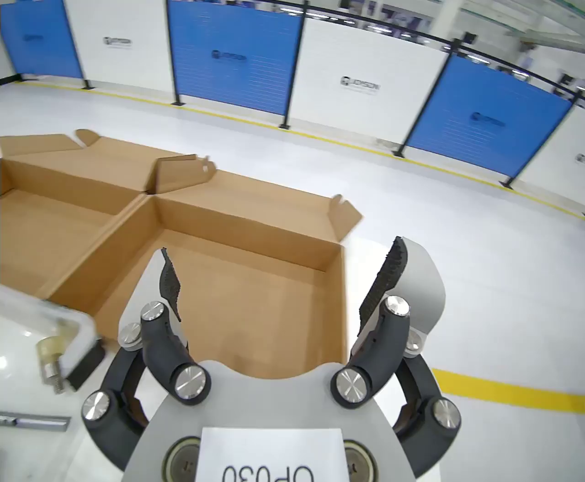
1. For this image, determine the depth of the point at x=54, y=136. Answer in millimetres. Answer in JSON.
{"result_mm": 494}
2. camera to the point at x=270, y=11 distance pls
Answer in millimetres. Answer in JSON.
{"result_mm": 2125}
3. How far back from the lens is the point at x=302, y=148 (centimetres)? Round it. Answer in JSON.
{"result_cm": 243}
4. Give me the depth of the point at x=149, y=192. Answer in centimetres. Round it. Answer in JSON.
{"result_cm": 37}
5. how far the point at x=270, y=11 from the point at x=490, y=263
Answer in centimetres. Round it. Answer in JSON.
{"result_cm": 311}
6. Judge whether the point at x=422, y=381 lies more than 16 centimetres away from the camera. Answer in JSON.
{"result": false}
